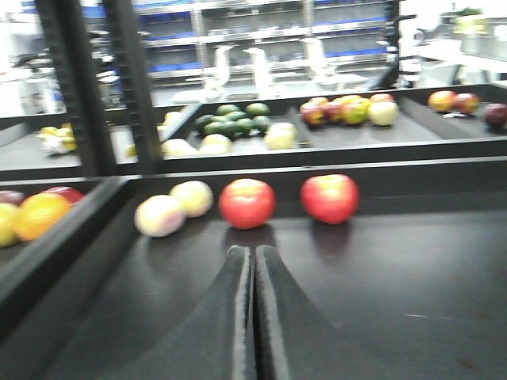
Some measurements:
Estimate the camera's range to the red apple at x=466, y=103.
1.311 metres
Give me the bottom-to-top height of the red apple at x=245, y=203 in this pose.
0.079 metres
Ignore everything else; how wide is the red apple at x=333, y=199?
0.103 metres
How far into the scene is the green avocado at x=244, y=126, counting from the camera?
1.326 metres
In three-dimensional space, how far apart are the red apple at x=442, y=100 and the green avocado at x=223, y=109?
0.794 metres
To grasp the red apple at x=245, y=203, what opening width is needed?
0.107 metres
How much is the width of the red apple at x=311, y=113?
0.068 metres
